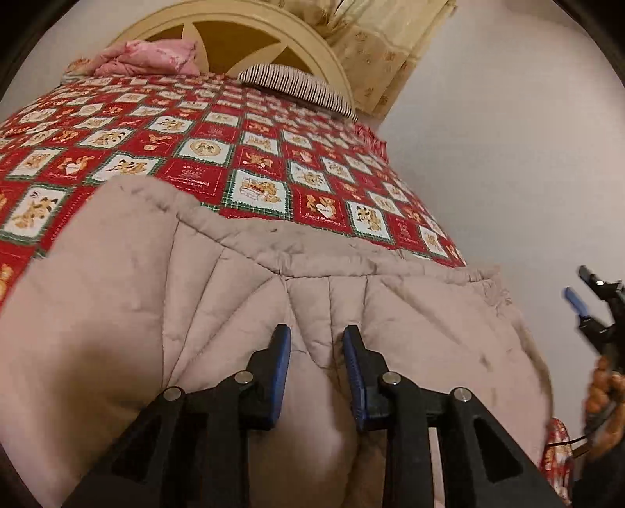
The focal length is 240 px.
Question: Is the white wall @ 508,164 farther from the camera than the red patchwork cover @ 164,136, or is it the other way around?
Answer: white wall

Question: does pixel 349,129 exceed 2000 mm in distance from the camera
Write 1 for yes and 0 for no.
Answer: 0

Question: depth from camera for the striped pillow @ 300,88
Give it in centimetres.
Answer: 87.4

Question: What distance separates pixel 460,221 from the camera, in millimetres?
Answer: 1273

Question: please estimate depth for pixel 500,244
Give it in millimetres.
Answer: 1018

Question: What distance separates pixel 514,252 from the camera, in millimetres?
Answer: 935

